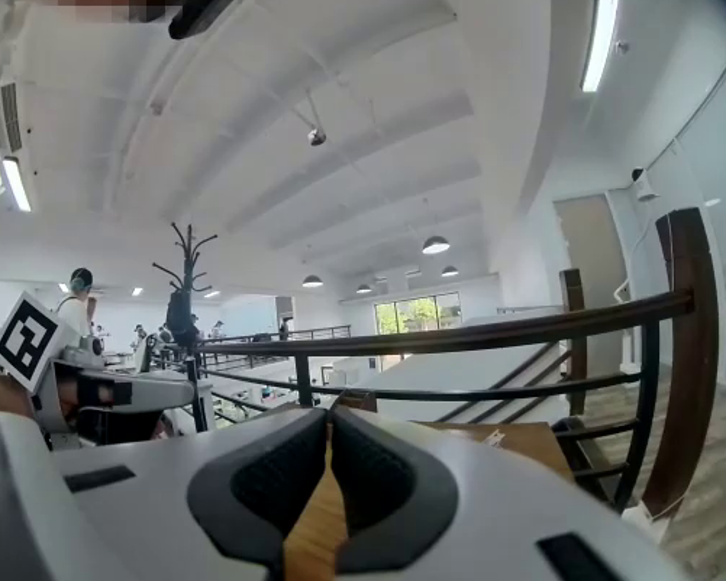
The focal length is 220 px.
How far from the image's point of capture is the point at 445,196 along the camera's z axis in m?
4.608

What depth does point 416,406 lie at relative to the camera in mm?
2120

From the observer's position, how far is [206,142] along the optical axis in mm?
2346

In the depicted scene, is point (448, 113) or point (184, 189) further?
point (184, 189)

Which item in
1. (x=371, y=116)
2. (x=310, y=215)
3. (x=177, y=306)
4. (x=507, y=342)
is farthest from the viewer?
(x=310, y=215)

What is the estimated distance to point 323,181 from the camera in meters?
3.924

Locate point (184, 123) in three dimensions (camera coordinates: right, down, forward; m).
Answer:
(-2.228, -2.247, 1.902)

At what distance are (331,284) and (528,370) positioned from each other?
5651mm

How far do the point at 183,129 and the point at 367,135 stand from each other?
265.2 centimetres

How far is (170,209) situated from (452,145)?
217.75 inches

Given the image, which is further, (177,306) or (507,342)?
(177,306)

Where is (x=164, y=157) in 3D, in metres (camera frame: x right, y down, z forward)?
(-2.917, -2.105, 2.233)

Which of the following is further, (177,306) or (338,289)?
(338,289)

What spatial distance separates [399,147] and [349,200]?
1.661 metres

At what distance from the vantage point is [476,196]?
4648 millimetres

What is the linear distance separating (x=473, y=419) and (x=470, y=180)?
426.6 centimetres

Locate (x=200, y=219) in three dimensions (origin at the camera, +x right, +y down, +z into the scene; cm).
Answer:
(-366.4, -169.6, 409.5)

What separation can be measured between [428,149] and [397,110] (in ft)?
3.260

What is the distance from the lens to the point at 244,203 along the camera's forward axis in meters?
4.135

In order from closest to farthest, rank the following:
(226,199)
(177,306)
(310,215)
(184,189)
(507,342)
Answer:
(507,342), (177,306), (184,189), (226,199), (310,215)

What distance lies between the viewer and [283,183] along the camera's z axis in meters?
3.841

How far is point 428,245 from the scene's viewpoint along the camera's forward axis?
4081 millimetres

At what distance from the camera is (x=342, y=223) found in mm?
5277
